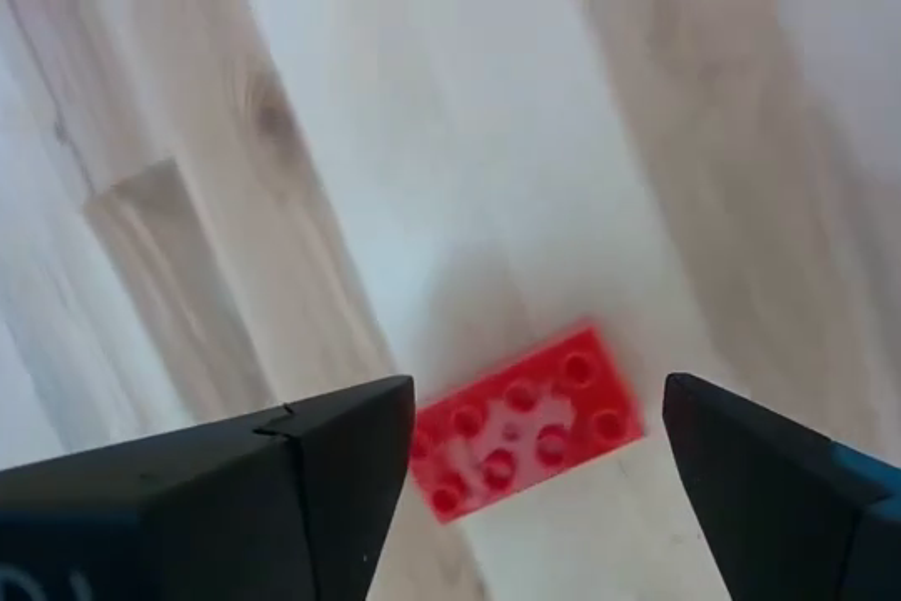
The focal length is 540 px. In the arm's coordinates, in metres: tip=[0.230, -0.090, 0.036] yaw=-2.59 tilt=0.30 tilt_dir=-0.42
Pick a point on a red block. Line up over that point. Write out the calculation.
Red block: at (544, 414)
Going straight down, the gripper lands at: (550, 367)
Gap right in the image ≈ -0.001 m
Gap up in the image ≈ -0.013 m
Image right, in the arm's axes = (cos(yaw), sin(yaw)) = (cos(-2.59), sin(-2.59)) = (-0.852, -0.524)
Image up, in the arm's axes = (-sin(yaw), cos(yaw)) = (0.524, -0.852)
Move = gap right * image right + gap up * image up = -0.001 * (-0.852, -0.524) + (-0.013) * (0.524, -0.852) = (-0.006, 0.012) m
Goal = tip + move = (0.230, -0.090) + (-0.006, 0.012) = (0.224, -0.078) m
Distance to move = sqrt((-0.006)^2 + 0.012^2) = 0.013 m
Lined up before moving (within 0.02 m)? 0.013 < 0.02, so yes
